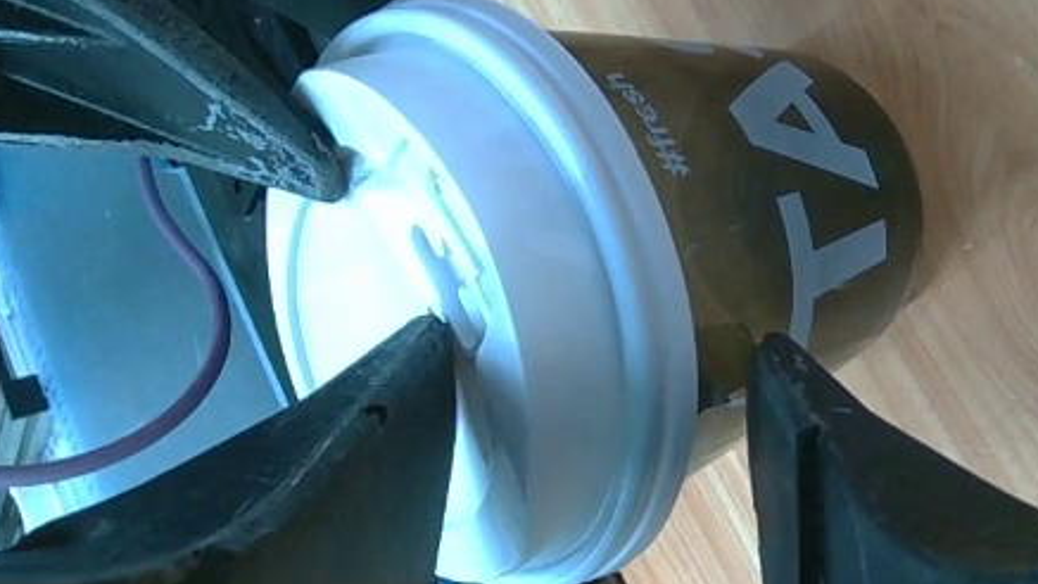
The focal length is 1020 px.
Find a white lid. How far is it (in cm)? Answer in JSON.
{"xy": [495, 229], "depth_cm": 12.2}
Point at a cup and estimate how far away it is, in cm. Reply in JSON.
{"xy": [635, 202], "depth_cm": 12.5}
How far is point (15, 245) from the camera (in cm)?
72.5
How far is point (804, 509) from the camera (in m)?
0.10
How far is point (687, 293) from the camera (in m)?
0.13
